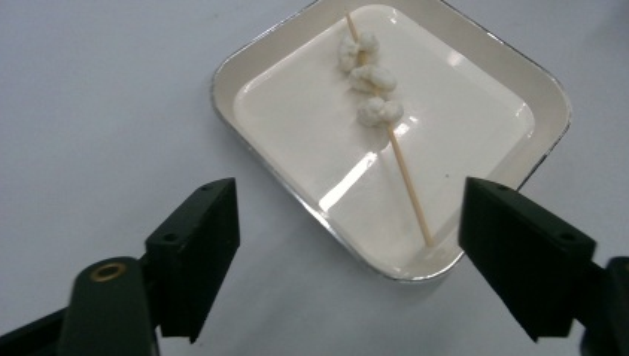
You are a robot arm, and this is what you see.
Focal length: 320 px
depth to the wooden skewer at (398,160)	17.2 cm
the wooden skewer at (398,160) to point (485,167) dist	4.7 cm
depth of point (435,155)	17.3 cm
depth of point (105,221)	15.4 cm
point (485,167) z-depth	17.2 cm
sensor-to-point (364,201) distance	16.2 cm
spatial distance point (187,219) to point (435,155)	13.9 cm
